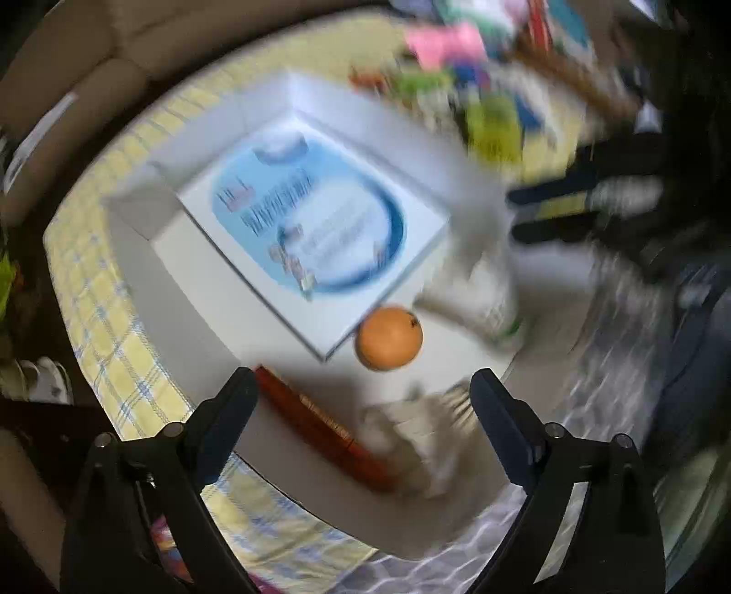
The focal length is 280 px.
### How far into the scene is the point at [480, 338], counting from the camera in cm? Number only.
20.3

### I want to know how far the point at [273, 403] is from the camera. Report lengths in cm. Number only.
17.6

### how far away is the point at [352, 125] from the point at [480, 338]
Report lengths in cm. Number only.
21.0

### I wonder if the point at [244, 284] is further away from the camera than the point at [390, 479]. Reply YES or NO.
YES

